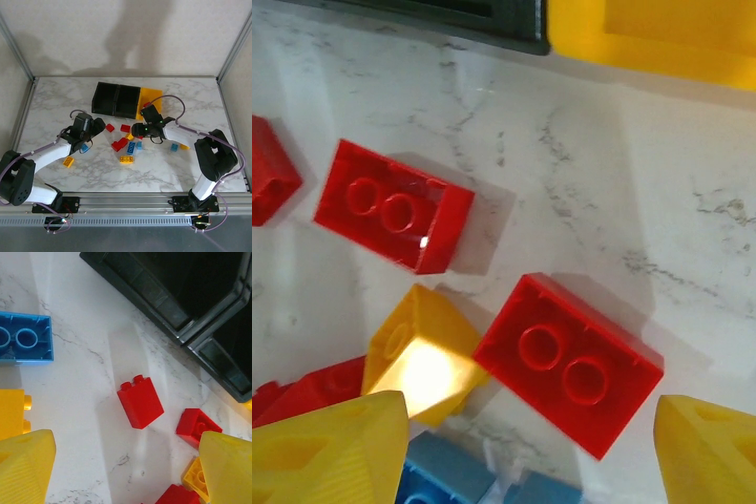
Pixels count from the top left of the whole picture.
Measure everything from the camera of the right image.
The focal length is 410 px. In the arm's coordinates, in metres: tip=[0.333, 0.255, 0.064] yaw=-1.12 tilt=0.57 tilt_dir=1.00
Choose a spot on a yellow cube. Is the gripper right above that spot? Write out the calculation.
Yellow cube: pixel (419, 363)
Going straight down, the gripper lands at: (563, 383)
Error right in the picture ≈ -0.044 m
Error up in the picture ≈ 0.005 m
Picture right, in the arm's axes = (cos(yaw), sin(yaw)) = (cos(-1.12), sin(-1.12)) = (0.436, -0.900)
Picture up, in the arm's axes = (-sin(yaw), cos(yaw)) = (0.900, 0.436)
Move = error right × picture right + error up × picture up = -0.044 × (0.436, -0.900) + 0.005 × (0.900, 0.436) = (-0.015, 0.042) m
Target = tip + move = (0.333, 0.255) + (-0.015, 0.042) = (0.318, 0.297) m
Distance to move = √((-0.015)² + 0.042²) = 0.045 m
Lined up (within 0.02 m)? 0.045 ≥ 0.02, so no
